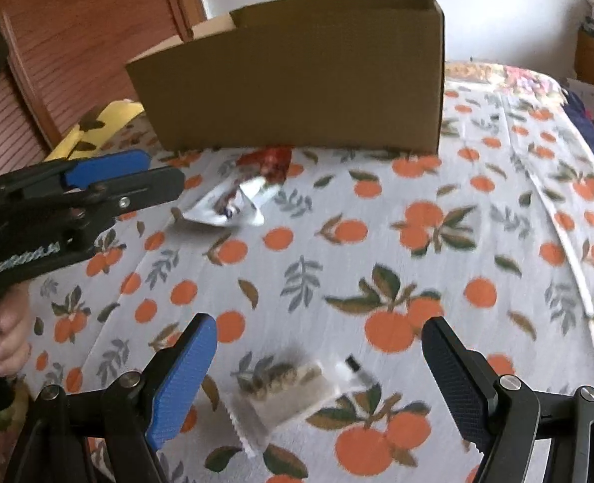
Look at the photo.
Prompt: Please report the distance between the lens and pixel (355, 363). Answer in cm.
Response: Around 13.5 centimetres.

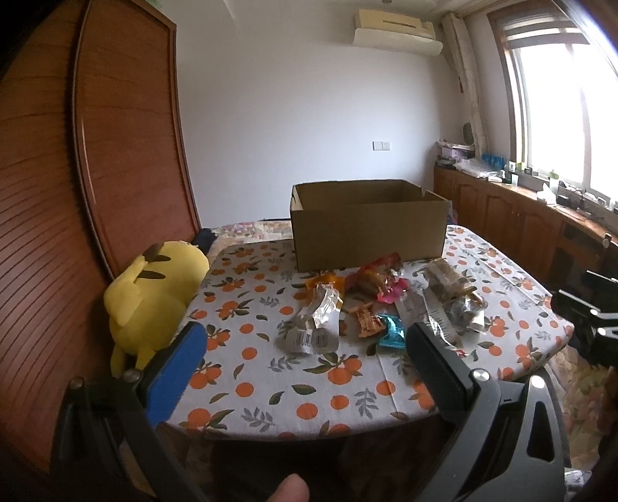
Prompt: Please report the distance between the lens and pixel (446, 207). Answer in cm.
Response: Around 39.6 centimetres.

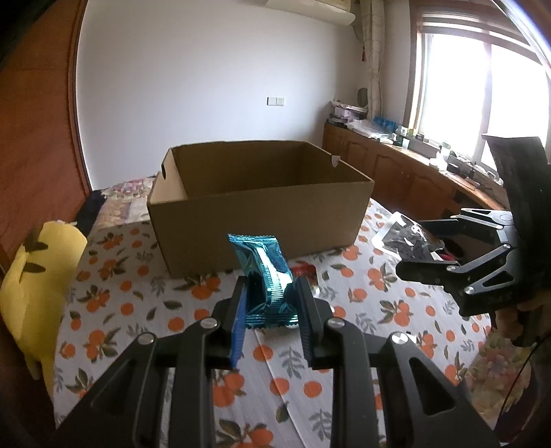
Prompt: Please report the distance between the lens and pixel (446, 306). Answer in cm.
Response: Around 24.2 centimetres.

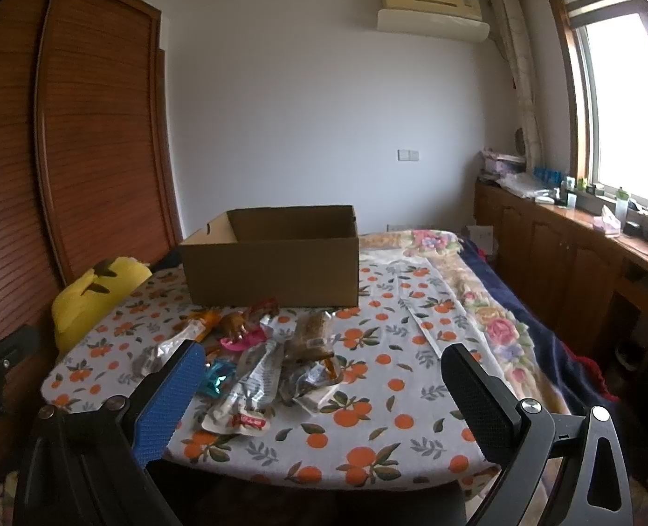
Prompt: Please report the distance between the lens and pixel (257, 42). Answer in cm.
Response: Around 172.5 centimetres.

